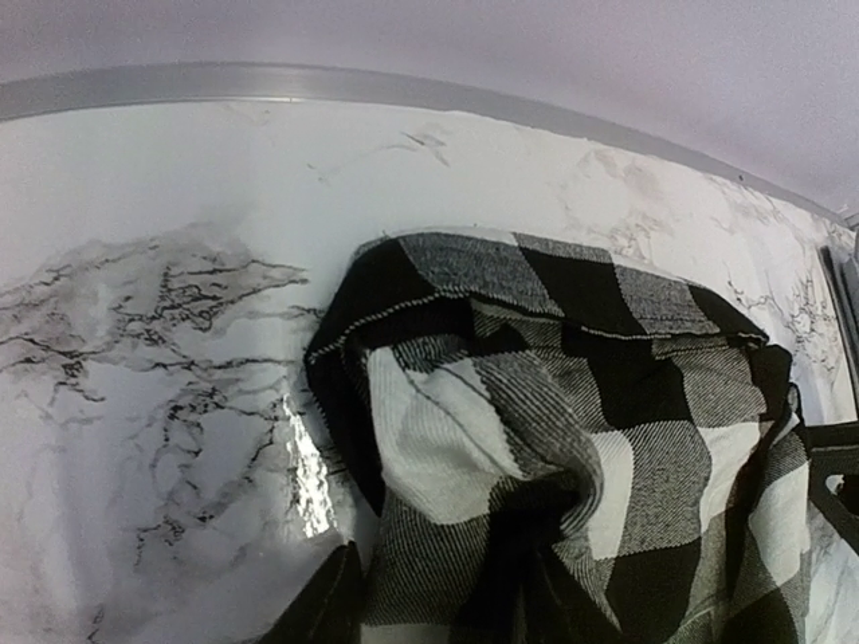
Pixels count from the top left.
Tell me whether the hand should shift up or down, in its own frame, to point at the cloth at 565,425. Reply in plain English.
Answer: In gripper coordinates, the vertical direction toward the cloth at 565,425 is up.
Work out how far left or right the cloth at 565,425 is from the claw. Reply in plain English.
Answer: The lateral shift required before the jaws line up with the cloth at 565,425 is 26 millimetres to the right.
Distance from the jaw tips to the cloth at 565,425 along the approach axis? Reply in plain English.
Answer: To be level with the cloth at 565,425, the gripper must still advance 14 millimetres.
